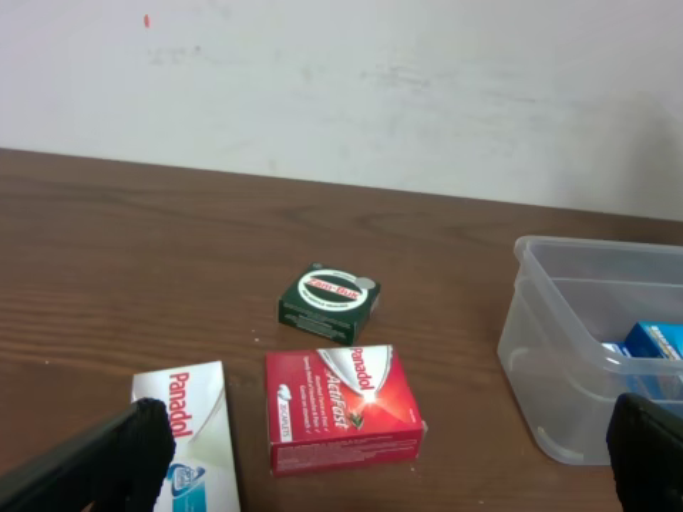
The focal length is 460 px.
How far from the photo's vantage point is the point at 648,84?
54.0cm

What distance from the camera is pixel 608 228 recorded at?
1.940ft

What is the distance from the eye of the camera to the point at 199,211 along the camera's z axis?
20.46 inches

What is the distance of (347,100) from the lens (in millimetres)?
561

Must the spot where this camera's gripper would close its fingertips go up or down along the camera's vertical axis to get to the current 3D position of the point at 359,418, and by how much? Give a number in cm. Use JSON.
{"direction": "down", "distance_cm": 5.9}

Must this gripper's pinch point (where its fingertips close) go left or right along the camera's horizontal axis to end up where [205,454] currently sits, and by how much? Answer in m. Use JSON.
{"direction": "left", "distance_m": 0.076}

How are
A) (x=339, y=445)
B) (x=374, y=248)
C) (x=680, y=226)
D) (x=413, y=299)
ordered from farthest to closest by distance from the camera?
(x=680, y=226) > (x=374, y=248) > (x=413, y=299) > (x=339, y=445)

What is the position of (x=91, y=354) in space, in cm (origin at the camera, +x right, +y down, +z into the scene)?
(-16.9, 6.7, 32.8)

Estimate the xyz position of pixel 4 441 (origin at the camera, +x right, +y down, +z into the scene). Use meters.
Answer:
(-0.185, 0.103, 0.269)

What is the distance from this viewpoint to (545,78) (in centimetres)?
54.0

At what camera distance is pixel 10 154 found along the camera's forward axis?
0.594 meters

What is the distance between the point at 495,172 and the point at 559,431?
0.405 metres

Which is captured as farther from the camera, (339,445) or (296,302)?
(296,302)

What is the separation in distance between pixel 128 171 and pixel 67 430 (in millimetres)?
384

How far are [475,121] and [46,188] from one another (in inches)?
19.74

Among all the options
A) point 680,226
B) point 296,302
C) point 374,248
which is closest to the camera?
point 296,302

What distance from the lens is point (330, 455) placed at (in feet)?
0.853

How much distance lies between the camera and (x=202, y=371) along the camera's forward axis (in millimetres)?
285

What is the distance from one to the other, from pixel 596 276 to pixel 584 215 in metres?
0.323

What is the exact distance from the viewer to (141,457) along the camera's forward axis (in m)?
0.088

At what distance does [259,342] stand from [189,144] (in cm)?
34.2

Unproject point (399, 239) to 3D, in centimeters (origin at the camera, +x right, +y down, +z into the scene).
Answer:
(6.4, -1.8, 50.7)

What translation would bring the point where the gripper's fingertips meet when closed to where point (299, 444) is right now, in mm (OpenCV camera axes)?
(-29, 67, 155)

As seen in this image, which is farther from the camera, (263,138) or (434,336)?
(263,138)

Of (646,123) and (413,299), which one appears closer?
(413,299)

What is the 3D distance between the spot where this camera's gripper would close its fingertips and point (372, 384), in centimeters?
19.6

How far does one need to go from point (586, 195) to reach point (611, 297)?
32.0 centimetres
